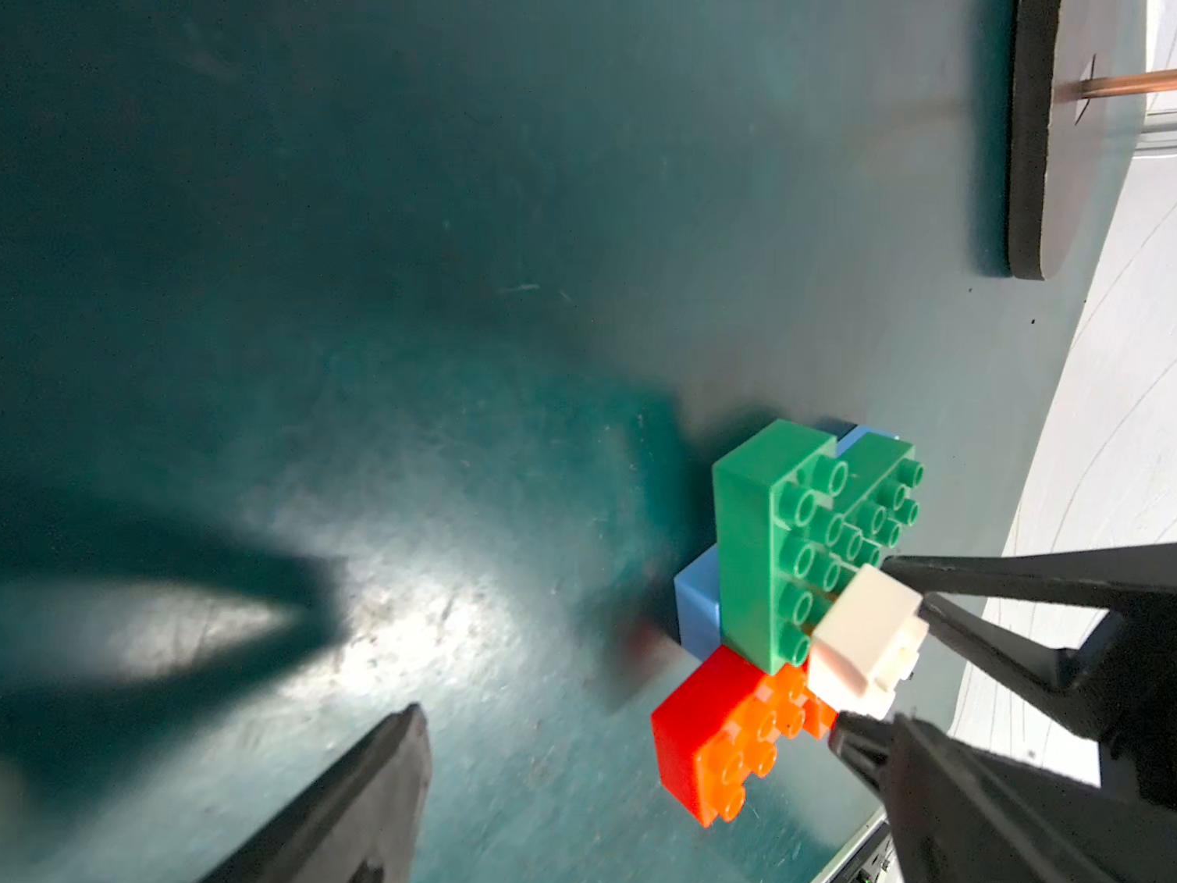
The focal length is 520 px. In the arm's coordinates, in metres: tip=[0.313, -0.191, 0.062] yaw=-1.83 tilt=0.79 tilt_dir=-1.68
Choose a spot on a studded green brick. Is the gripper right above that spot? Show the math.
Studded green brick: at (809, 511)
Spot straight below the gripper: (515, 621)
Error right in the image: about 0.062 m
Error up in the image: about 0.021 m
Image right, in the arm's axes = (cos(yaw), sin(yaw)) = (cos(-1.83), sin(-1.83)) = (-0.256, -0.967)
Image up, in the arm's axes = (-sin(yaw), cos(yaw)) = (0.967, -0.256)
Move = error right * image right + error up * image up = 0.062 * (-0.256, -0.967) + 0.021 * (0.967, -0.256) = (0.004, -0.065) m
Target = tip + move = (0.313, -0.191) + (0.004, -0.065) = (0.317, -0.256) m
Distance to move = sqrt(0.004^2 + (-0.065)^2) = 0.065 m
Lined up (within 0.02 m)? 0.065 >= 0.02, so no
